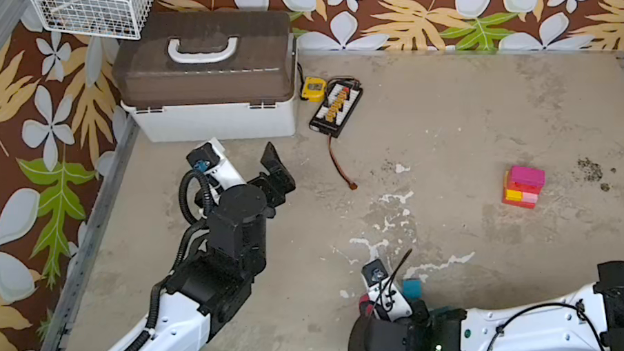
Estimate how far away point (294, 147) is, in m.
1.060
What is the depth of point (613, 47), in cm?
126.9
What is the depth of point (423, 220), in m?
0.957
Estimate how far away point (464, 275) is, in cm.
88.9
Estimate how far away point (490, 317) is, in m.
0.563
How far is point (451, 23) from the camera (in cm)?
120.3
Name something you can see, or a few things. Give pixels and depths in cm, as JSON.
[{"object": "magenta wood block", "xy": [530, 189], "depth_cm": 94.0}, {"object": "black charger board", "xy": [344, 93], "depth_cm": 112.8}, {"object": "red wire", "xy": [352, 184], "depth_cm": 100.1}, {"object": "white box brown lid", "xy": [247, 69], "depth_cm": 89.0}]
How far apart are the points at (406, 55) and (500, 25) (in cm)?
23.7
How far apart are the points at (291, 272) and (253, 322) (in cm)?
11.3
